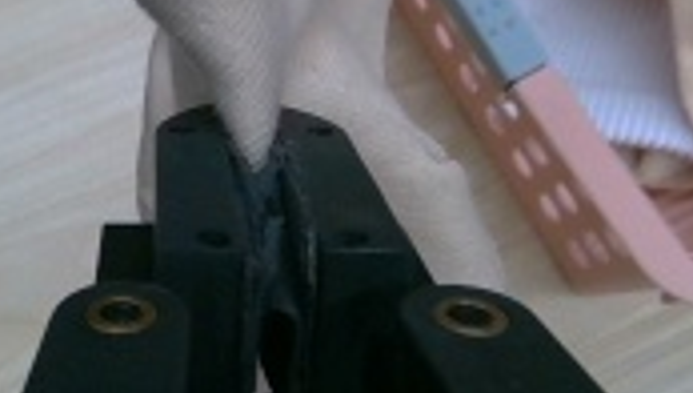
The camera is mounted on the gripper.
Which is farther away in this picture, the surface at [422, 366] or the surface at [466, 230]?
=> surface at [466, 230]
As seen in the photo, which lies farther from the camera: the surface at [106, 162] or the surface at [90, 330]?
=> surface at [106, 162]
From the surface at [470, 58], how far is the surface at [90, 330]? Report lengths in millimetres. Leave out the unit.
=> 211
